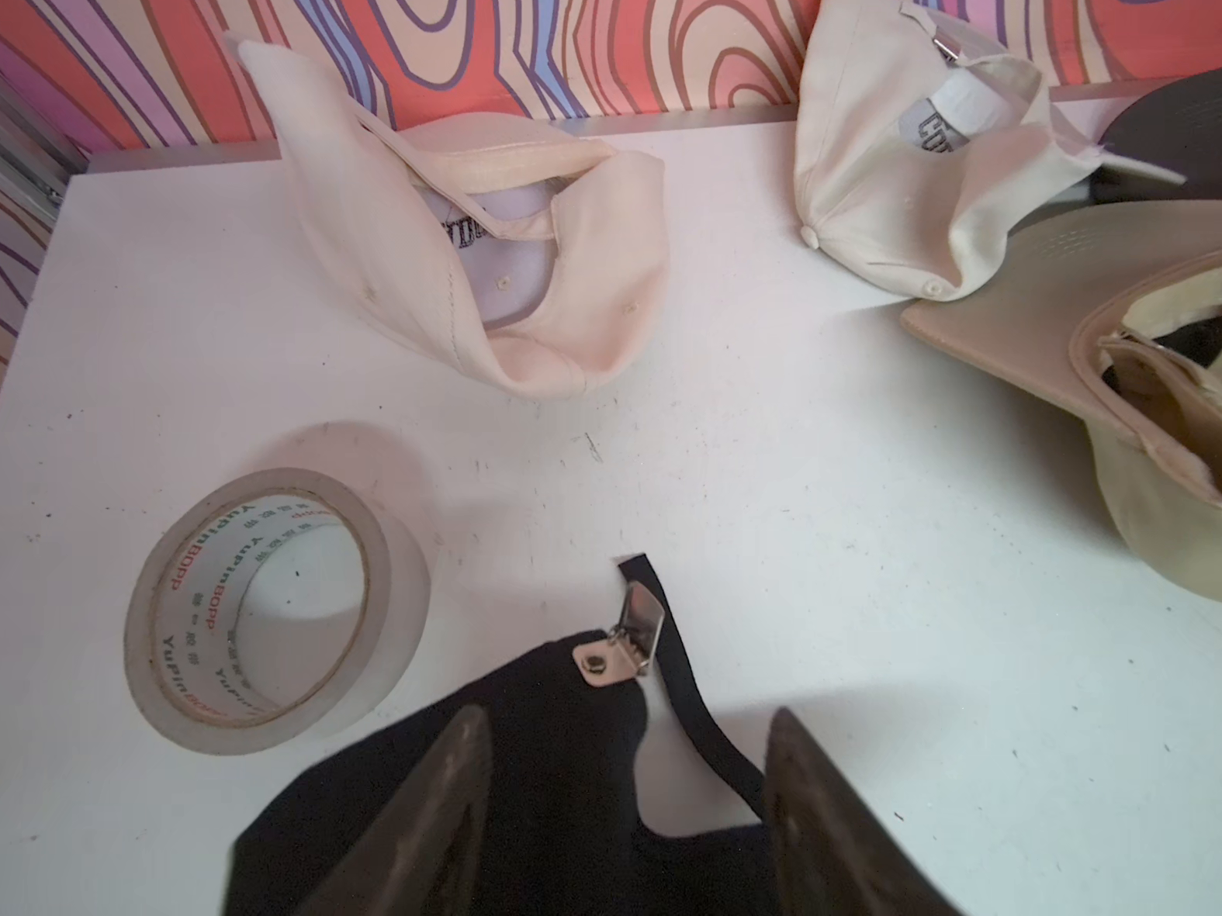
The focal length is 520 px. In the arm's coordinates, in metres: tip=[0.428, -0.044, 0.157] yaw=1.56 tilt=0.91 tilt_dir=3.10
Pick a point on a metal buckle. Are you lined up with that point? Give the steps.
Metal buckle: at (615, 658)
Going straight down, the gripper lands at: (609, 717)
Gap right in the picture ≈ 0.003 m
Gap up in the picture ≈ 0.022 m
Picture right, in the arm's axes = (cos(yaw), sin(yaw)) = (cos(1.56), sin(1.56)) = (0.011, 1.000)
Picture up, in the arm's axes = (-sin(yaw), cos(yaw)) = (-1.000, 0.011)
Move = gap right × picture right + gap up × picture up = 0.003 × (0.011, 1.000) + 0.022 × (-1.000, 0.011) = (-0.022, 0.003) m
New position = tip + move = (0.428, -0.044) + (-0.022, 0.003) = (0.406, -0.041) m
Distance to move = √((-0.022)² + 0.003²) = 0.022 m
Lined up (within 0.02 m)? 0.022 ≥ 0.02, so no
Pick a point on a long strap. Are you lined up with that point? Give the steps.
Long strap: at (719, 752)
Going straight down, the gripper lands at: (609, 717)
Gap right in the picture ≈ 0.046 m
Gap up in the picture ≈ -0.013 m
Picture right, in the arm's axes = (cos(yaw), sin(yaw)) = (cos(1.56), sin(1.56)) = (0.011, 1.000)
Picture up, in the arm's axes = (-sin(yaw), cos(yaw)) = (-1.000, 0.011)
Move = gap right × picture right + gap up × picture up = 0.046 × (0.011, 1.000) + (-0.013) × (-1.000, 0.011) = (0.014, 0.046) m
New position = tip + move = (0.428, -0.044) + (0.014, 0.046) = (0.442, 0.002) m
Distance to move = √(0.014² + 0.046²) = 0.048 m
Lined up (within 0.02 m)? 0.048 ≥ 0.02, so no
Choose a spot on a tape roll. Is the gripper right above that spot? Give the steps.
Tape roll: at (279, 523)
Going straight down, the gripper lands at: (609, 717)
Gap right in the picture ≈ -0.147 m
Gap up in the picture ≈ 0.072 m
Picture right, in the arm's axes = (cos(yaw), sin(yaw)) = (cos(1.56), sin(1.56)) = (0.011, 1.000)
Picture up, in the arm's axes = (-sin(yaw), cos(yaw)) = (-1.000, 0.011)
Move = gap right × picture right + gap up × picture up = -0.147 × (0.011, 1.000) + 0.072 × (-1.000, 0.011) = (-0.074, -0.146) m
New position = tip + move = (0.428, -0.044) + (-0.074, -0.146) = (0.354, -0.190) m
Distance to move = √((-0.074)² + (-0.146)²) = 0.164 m
Lined up (within 0.02 m)? 0.164 ≥ 0.02, so no
